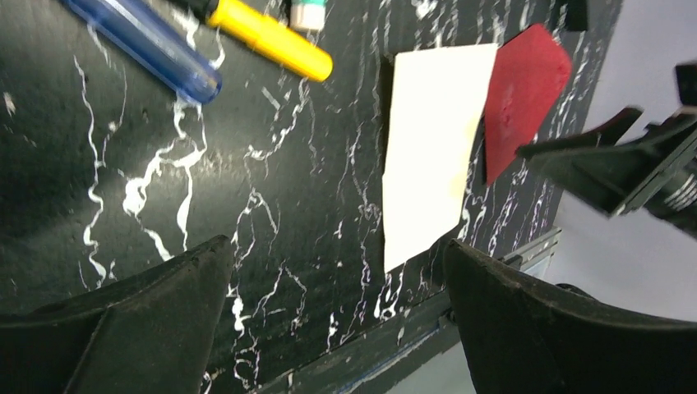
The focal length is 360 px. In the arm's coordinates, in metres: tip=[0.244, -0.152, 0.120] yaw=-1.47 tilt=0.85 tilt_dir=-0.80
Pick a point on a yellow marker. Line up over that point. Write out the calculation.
Yellow marker: at (252, 26)
Where the gripper would land: (225, 180)
Error right in the picture: about 0.018 m
Error up in the picture: about 0.087 m
Picture right, in the arm's axes = (cos(yaw), sin(yaw)) = (cos(-1.47), sin(-1.47)) = (0.101, -0.995)
Picture up, in the arm's axes = (-sin(yaw), cos(yaw)) = (0.995, 0.101)
Move = error right * picture right + error up * picture up = 0.018 * (0.101, -0.995) + 0.087 * (0.995, 0.101) = (0.088, -0.009) m
Target = tip + move = (0.244, -0.152) + (0.088, -0.009) = (0.332, -0.161) m
Distance to move = sqrt(0.088^2 + (-0.009)^2) = 0.088 m
Lined up to begin with (within 0.02 m)? 0.088 >= 0.02, so no
